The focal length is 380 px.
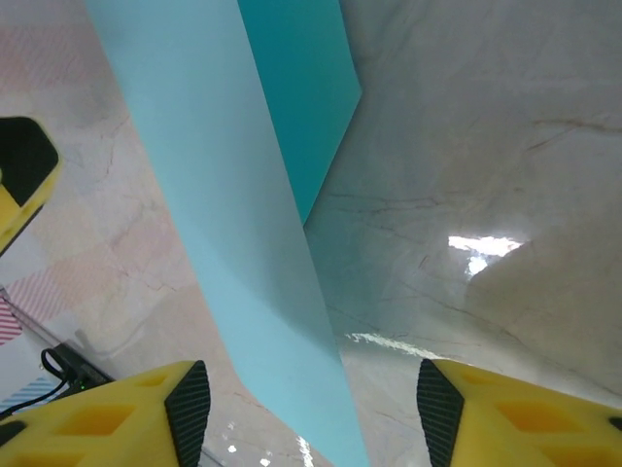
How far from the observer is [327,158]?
0.308 ft

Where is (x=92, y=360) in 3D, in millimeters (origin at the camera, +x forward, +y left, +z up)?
(396, 224, -131)

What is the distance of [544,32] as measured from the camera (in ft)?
0.215

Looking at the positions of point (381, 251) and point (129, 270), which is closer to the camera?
point (381, 251)

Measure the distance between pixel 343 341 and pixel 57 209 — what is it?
0.737ft

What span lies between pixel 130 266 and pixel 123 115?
0.097m

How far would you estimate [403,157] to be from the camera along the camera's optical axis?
0.299 ft

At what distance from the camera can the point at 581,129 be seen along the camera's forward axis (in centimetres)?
6.8

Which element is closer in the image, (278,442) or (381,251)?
(381,251)

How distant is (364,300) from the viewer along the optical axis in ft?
0.391

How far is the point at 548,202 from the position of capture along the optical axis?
0.076 m

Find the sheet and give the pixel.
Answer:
(223, 204)

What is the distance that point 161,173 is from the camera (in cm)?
14.6

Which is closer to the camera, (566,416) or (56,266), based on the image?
(566,416)

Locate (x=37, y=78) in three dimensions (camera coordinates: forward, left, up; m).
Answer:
(0.190, 0.135, 0.079)

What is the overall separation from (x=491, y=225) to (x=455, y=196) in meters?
0.010

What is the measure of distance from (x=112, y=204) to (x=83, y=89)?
0.058 m

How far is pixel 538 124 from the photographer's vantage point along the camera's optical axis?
2.82 inches
